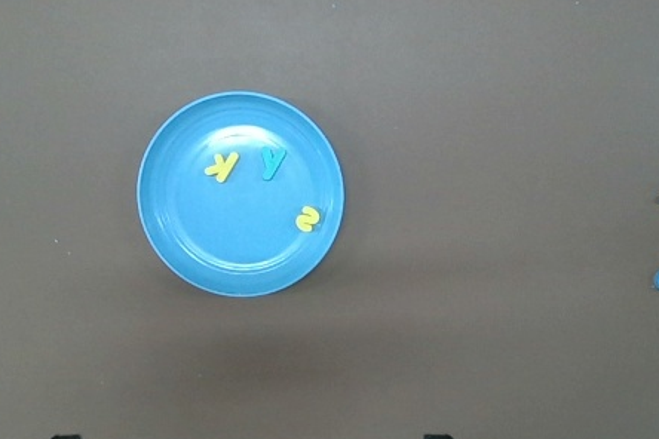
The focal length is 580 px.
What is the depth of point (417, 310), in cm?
59.0
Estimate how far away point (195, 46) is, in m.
0.553
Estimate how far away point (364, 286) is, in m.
0.587
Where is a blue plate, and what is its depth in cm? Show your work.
Pixel: (242, 195)
Endpoints: (137, 194), (343, 194)
Apparent size = 343 − 137 = 206 px
True size ≈ 19.8 cm
Distance from the camera = focal length × true size ÷ apparent size = 580 × 19.8 ÷ 206 = 55.7 cm
